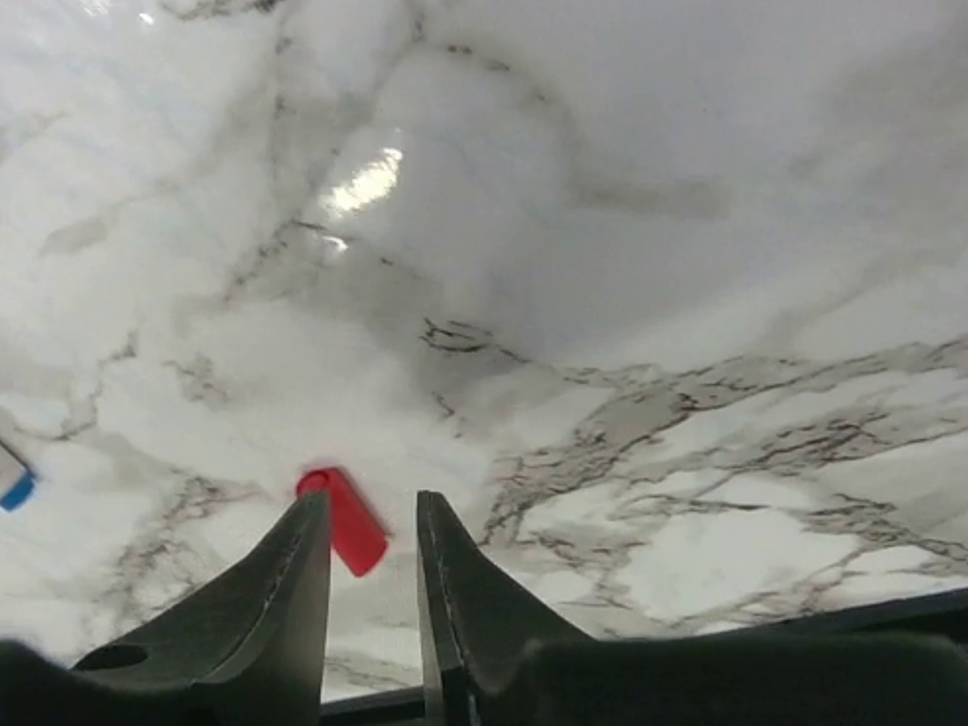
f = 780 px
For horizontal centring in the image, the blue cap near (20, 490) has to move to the right.
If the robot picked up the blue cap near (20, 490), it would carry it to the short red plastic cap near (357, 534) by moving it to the right in the frame.
